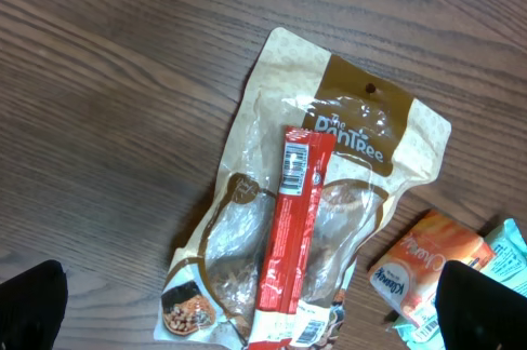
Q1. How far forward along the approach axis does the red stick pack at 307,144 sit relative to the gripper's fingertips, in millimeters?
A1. Roughly 131 mm.

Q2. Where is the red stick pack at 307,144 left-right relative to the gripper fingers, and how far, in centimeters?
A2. 3.9 cm right.

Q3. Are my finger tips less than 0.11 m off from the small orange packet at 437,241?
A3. No.

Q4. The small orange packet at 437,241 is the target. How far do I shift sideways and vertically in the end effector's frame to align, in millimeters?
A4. 138 mm right, 93 mm down.

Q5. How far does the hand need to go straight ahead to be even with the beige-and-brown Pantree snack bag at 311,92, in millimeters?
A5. Roughly 154 mm.

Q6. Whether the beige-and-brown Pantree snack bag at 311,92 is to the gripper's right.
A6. Yes.

